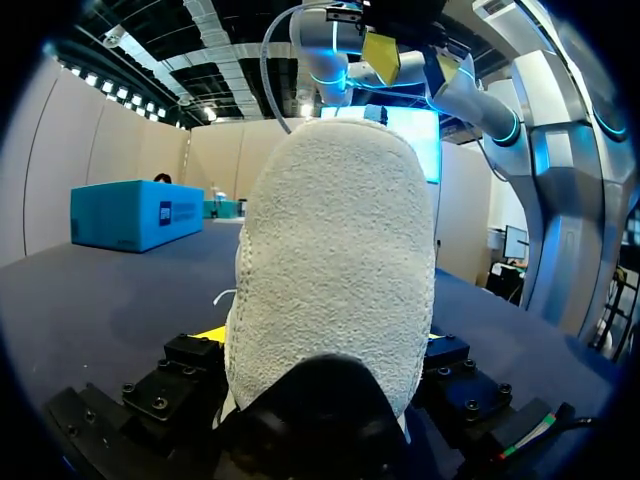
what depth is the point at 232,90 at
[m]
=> 3.54 m
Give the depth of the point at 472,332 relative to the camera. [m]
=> 0.17 m
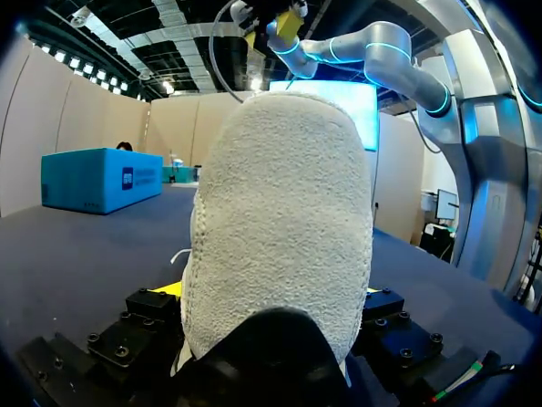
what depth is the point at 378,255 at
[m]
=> 0.27 m
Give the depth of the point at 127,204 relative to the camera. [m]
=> 0.39 m
